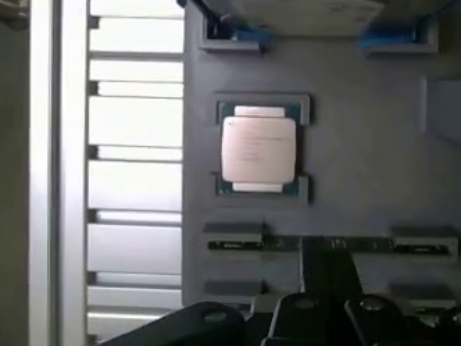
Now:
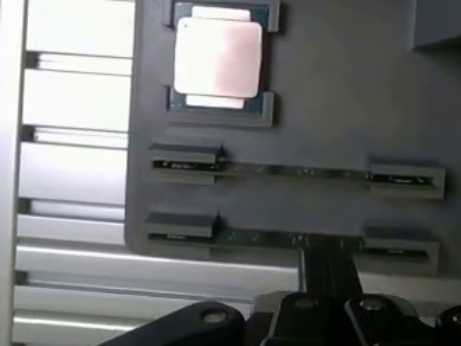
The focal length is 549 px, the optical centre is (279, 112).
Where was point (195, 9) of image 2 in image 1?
[237, 108]
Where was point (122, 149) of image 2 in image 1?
[177, 226]
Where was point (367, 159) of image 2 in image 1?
[390, 228]
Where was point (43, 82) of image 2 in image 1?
[104, 171]
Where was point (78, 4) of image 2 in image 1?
[132, 103]
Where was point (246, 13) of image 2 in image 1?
[281, 110]
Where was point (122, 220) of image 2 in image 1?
[180, 286]
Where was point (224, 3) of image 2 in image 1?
[262, 102]
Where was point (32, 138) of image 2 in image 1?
[97, 219]
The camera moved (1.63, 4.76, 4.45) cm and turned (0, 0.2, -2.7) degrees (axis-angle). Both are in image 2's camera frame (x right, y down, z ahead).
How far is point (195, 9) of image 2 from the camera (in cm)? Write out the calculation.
Same point in image 1: (237, 108)
Lens distortion: small
Without the rotation = (237, 108) rotated by (0, -0.2, 2.7) degrees = (235, 106)
Shift in y = 106 − 9 = 97 px
Pixels from centre = 106 − 112 = -6 px
Depth = (focal length × move down − pixels from centre × move ahead) ÷ shift = (549 × 4.76 − (-6) × 4.45) ÷ 97 = (2613.24 − (-26.7)) ÷ 97 = 2639.94 ÷ 97 = 27.2 cm
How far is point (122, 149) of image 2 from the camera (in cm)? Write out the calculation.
Same point in image 1: (177, 226)
Lens distortion: small
Without the rotation = (177, 226) rotated by (0, -0.2, 2.7) degrees = (170, 221)
Shift in y = 221 − 149 = 72 px
Pixels from centre = 221 − 112 = 109 px
Depth = (focal length × move down − pixels from centre × move ahead) ÷ shift = (549 × 4.76 − 109 × 4.45) ÷ 72 = (2613.24 − 485.05) ÷ 72 = 2128.19 ÷ 72 = 29.6 cm
